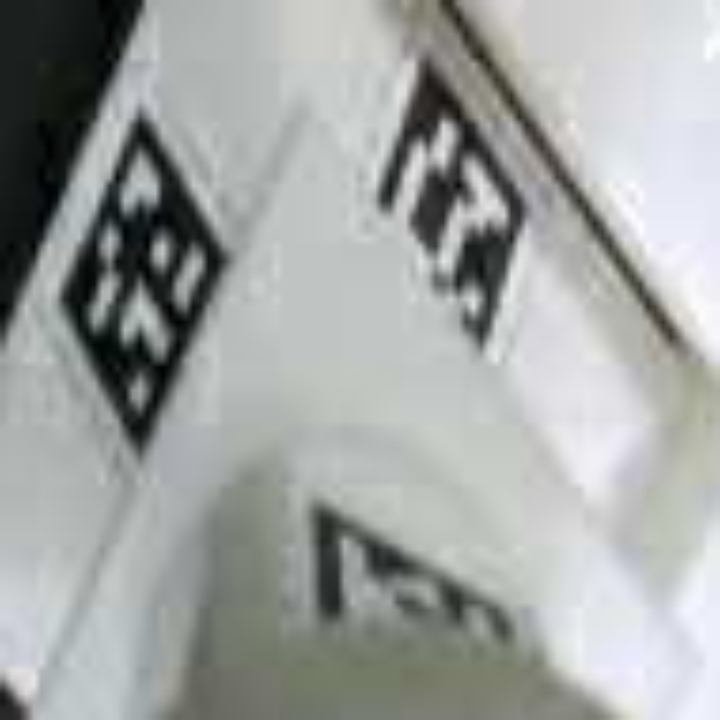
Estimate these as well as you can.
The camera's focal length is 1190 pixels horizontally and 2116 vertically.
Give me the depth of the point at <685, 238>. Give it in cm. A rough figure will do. Roughly 16 cm.
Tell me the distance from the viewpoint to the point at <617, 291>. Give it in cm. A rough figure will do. Roughly 18 cm.
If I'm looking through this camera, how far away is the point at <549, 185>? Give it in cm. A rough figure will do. Roughly 17 cm.
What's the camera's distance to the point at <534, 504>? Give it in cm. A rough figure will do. Roughly 13 cm.
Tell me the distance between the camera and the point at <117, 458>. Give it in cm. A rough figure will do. Roughly 16 cm.
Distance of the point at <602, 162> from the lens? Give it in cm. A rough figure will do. Roughly 16 cm.
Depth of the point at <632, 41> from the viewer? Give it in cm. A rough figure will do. Roughly 16 cm.
